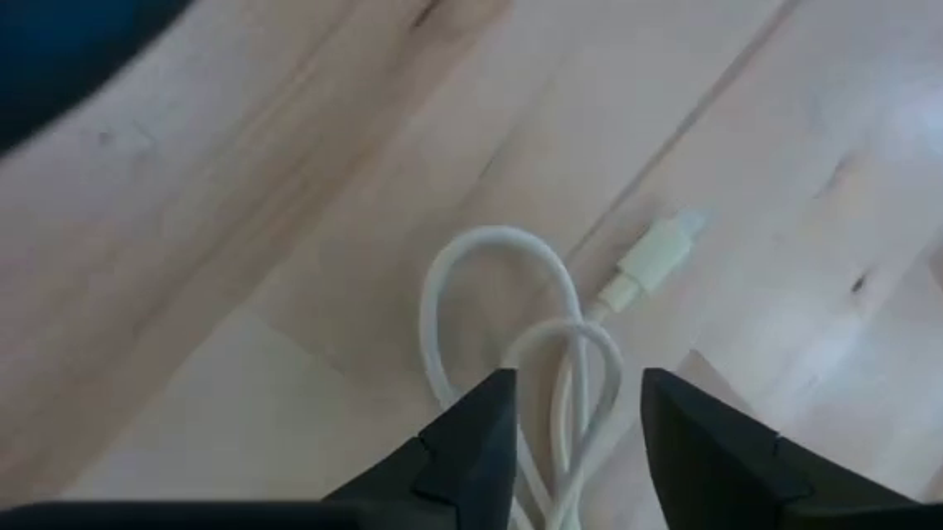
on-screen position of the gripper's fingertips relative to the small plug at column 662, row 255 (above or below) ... below
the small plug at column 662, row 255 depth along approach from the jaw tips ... 0.027 metres
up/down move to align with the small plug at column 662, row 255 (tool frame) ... up by 0.022 metres
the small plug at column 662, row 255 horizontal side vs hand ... right
